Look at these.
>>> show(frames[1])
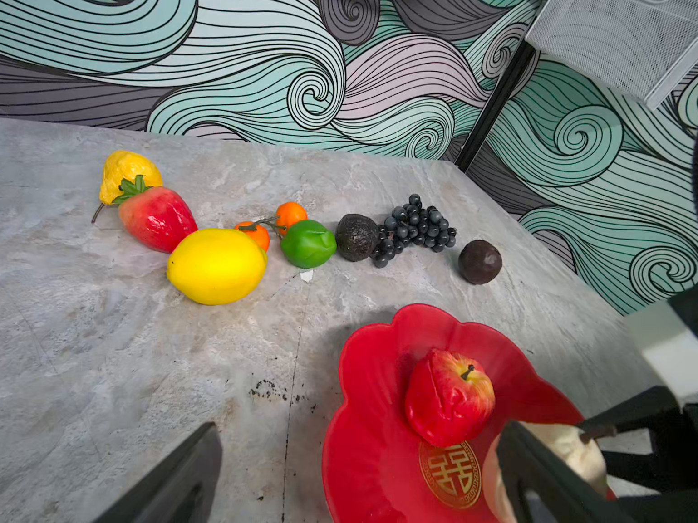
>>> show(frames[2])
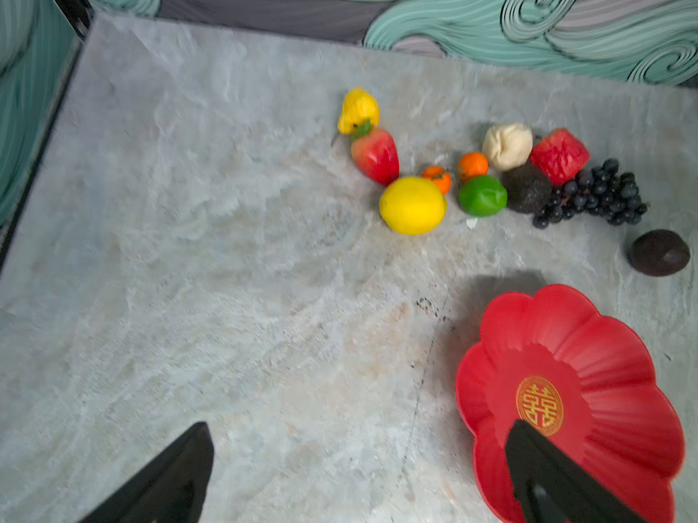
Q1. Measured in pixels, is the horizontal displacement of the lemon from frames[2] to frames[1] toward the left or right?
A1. left

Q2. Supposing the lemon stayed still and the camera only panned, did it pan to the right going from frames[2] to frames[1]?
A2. yes

